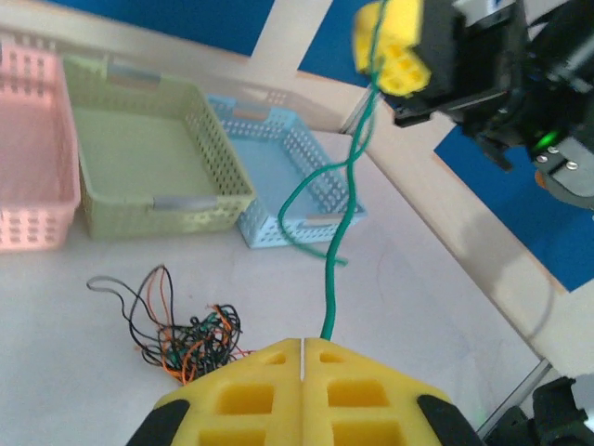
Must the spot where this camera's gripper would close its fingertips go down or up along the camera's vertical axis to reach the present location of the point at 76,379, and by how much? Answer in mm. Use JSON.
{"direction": "down", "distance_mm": 110}

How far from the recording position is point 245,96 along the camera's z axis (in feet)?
2.626

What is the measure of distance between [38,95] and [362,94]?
2.427 feet

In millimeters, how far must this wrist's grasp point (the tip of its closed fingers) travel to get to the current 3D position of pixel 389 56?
209

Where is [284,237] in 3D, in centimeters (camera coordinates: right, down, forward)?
(-2.0, 2.3, 56.1)

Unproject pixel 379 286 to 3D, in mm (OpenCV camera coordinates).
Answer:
(142, 112, 638)

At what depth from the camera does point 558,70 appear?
269mm

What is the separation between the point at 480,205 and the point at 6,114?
87.7 cm

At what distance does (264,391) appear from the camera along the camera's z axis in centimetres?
7.2

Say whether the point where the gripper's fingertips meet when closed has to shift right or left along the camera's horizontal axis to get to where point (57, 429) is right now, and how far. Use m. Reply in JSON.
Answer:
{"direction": "left", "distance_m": 0.204}

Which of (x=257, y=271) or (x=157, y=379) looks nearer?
(x=157, y=379)

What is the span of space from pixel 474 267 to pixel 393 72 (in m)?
0.710

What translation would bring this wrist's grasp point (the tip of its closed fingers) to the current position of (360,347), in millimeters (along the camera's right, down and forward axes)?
(88, 143, 427)

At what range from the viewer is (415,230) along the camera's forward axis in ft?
2.747

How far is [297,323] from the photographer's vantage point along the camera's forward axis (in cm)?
49.8

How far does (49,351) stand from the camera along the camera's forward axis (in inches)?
13.32

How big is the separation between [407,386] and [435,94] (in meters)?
0.229

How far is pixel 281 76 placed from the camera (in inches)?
31.76

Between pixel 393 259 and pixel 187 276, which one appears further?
pixel 393 259

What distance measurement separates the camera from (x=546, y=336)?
0.736 metres

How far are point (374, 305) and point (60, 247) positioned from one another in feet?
1.474

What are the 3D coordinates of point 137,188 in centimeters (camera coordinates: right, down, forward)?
(-22.9, -4.9, 52.0)

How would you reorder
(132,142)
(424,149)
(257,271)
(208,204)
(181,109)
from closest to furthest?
(208,204), (257,271), (132,142), (181,109), (424,149)

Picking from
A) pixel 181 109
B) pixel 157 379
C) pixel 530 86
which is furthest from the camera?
pixel 181 109

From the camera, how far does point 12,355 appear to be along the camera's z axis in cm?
32.3

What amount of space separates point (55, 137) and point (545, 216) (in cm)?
86.8
